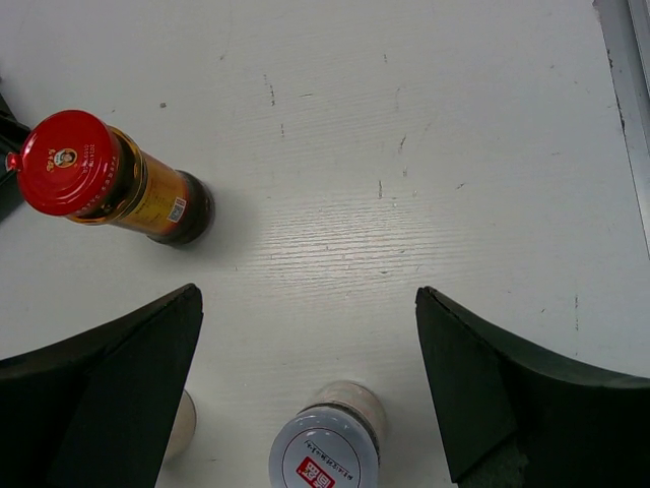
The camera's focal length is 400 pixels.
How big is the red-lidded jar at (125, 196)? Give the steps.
Actual span ~ 13.8 cm
Endpoints: (27, 141), (197, 236)
Apparent span = sqrt((197 - 27)**2 + (236 - 141)**2) = 195 px
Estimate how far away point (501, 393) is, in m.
0.080
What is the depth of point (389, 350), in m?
0.311
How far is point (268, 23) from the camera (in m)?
0.373
